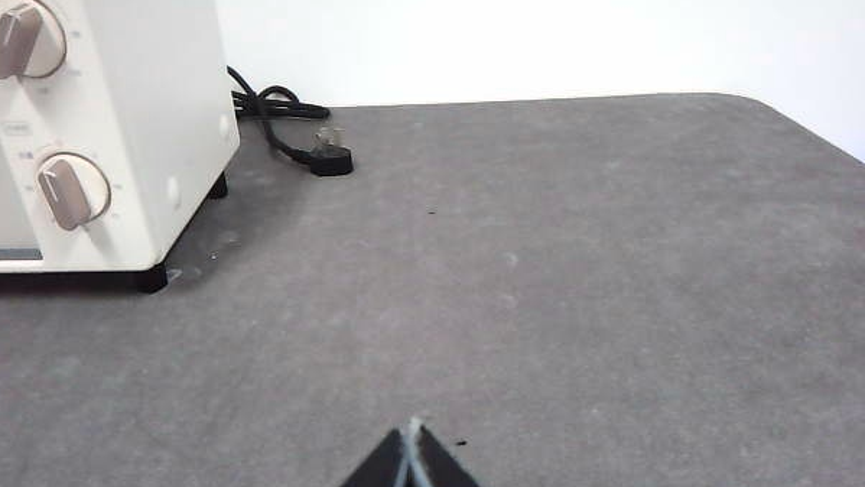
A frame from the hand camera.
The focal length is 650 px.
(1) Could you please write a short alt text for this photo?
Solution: A white appliance with two knobs stands at the left of a grey surface, with its black cord and plug lying behind it.
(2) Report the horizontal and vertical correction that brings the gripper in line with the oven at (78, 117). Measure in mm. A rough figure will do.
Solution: 164 mm to the left and 48 mm up.
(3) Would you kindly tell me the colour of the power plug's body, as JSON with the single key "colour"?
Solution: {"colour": "black"}
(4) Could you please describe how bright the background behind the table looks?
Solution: The background is very bright and looks almost pure white, with little or no detail visible.
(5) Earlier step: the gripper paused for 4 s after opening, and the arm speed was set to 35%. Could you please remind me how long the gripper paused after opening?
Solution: The gripper paused for 4 s after opening.
